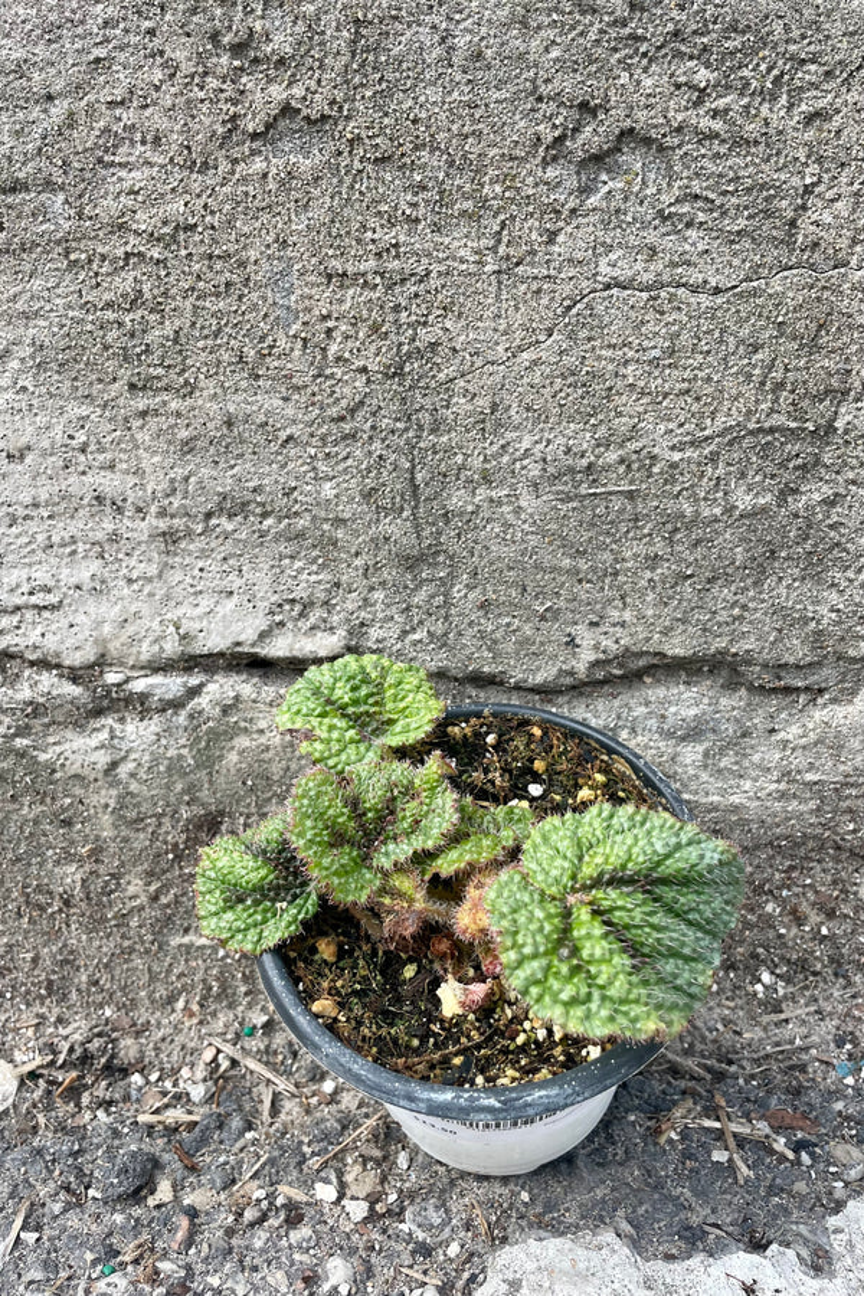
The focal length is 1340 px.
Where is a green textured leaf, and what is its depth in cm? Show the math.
Position in the image: (615, 919)
Opposite edges: (503, 962), (742, 870)
Size in the image = sqrt((742 - 503)^2 + (962 - 870)^2) = 256 px
Physical size: about 5.7 cm
Depth = focal length * physical size / size in the image = 1340 * 5.7 / 256 = 29.8 cm
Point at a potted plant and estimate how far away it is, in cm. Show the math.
Position in the image: (474, 909)
Opposite edges: (280, 727), (660, 1047)
Size in the image = sqrt((660 - 280)^2 + (1047 - 727)^2) = 497 px
Physical size: about 12.5 cm
Depth = focal length * physical size / size in the image = 1340 * 12.5 / 497 = 33.7 cm
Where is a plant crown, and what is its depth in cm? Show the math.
Position in the image: (474, 867)
Opposite edges: (293, 798), (716, 954)
Size in the image = sqrt((716 - 293)^2 + (954 - 798)^2) = 451 px
Physical size: about 11.2 cm
Depth = focal length * physical size / size in the image = 1340 * 11.2 / 451 = 33.3 cm
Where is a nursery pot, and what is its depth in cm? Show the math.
Position in the image: (487, 1110)
Opposite edges: (439, 1158), (617, 739)
Size in the image = sqrt((617 - 439)^2 + (1158 - 739)^2) = 455 px
Physical size: about 11.2 cm
Depth = focal length * physical size / size in the image = 1340 * 11.2 / 455 = 33.0 cm
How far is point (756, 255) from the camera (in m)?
0.362
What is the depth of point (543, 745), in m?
0.374
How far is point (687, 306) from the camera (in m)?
0.368
